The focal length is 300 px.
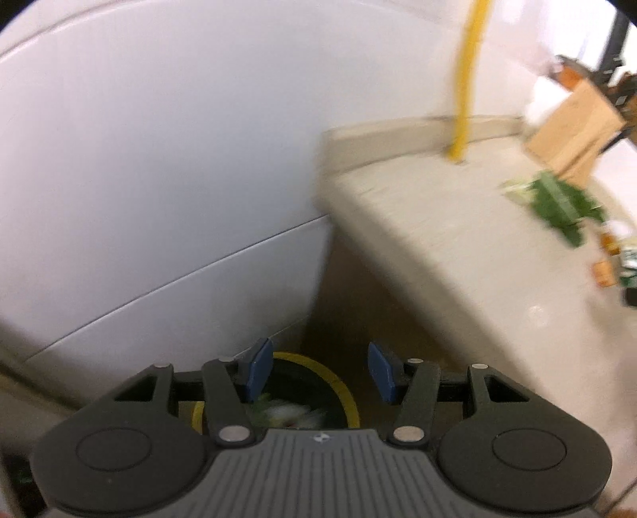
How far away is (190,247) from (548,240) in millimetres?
384

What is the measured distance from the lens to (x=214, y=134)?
7.11 inches

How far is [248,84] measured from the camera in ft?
0.545

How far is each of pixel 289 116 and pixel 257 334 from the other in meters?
0.336

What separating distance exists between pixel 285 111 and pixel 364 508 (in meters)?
0.234

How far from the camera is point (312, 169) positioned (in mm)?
271

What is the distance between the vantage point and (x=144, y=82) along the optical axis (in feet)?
0.398

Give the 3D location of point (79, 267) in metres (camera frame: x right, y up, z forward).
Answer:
(-0.186, 0.006, 0.174)

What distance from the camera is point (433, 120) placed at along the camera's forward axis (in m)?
0.307

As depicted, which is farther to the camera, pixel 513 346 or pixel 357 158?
pixel 357 158

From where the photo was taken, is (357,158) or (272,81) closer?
(272,81)

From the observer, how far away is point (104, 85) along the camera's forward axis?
0.344 ft

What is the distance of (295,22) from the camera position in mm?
144

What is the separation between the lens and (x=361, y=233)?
0.270 meters

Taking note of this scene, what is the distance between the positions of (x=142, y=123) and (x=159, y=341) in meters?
0.252

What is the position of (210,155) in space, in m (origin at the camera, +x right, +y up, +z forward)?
(-0.080, 0.086, 0.192)

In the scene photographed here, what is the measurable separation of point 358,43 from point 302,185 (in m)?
0.144

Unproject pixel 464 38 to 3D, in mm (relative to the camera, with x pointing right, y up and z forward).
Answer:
(164, 272, 229)

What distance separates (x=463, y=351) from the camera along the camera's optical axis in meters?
0.223

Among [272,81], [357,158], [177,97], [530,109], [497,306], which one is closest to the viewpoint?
[177,97]

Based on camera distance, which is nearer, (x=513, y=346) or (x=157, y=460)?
(x=157, y=460)

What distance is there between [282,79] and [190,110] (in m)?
0.069

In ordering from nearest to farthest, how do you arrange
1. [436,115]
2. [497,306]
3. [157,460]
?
[157,460] → [497,306] → [436,115]
